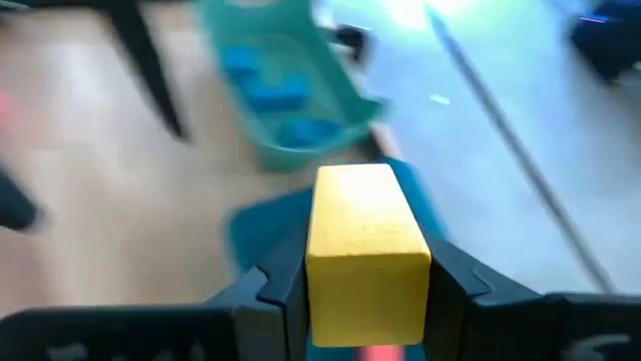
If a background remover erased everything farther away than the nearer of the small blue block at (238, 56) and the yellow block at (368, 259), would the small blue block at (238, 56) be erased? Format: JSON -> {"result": "yes"}
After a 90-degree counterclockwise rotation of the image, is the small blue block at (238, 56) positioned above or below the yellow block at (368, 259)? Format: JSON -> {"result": "below"}
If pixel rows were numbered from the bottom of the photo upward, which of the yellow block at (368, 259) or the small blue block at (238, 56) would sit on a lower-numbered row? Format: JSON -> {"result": "the yellow block"}
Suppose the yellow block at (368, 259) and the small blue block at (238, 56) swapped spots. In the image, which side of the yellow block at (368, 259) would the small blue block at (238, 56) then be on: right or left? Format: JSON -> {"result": "right"}
